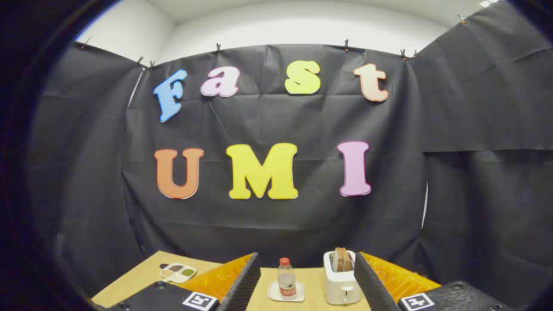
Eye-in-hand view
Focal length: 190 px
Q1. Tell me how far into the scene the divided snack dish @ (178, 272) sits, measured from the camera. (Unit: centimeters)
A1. 62.7 centimeters

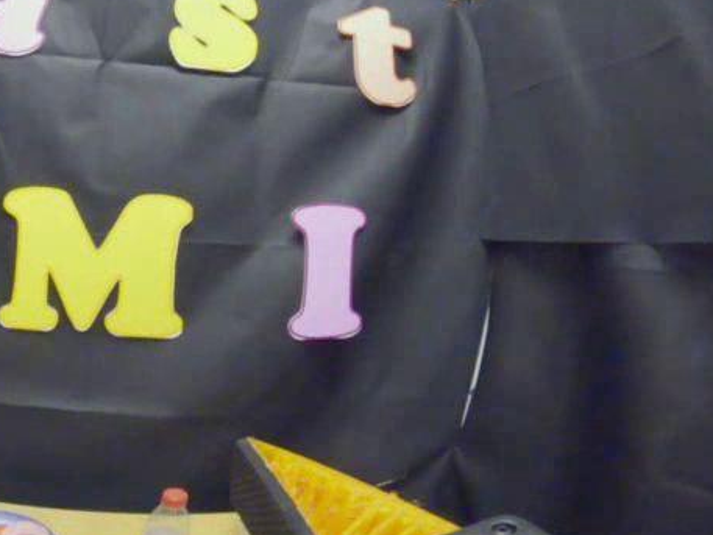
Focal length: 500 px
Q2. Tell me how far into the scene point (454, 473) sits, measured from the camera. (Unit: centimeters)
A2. 114.2 centimeters

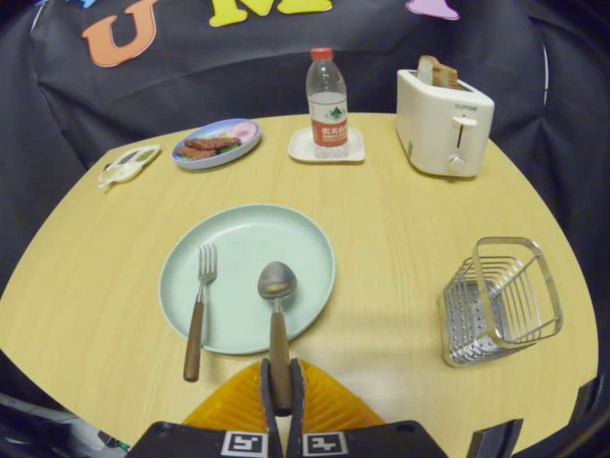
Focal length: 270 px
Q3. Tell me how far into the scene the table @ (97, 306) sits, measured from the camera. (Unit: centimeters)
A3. 27.8 centimeters

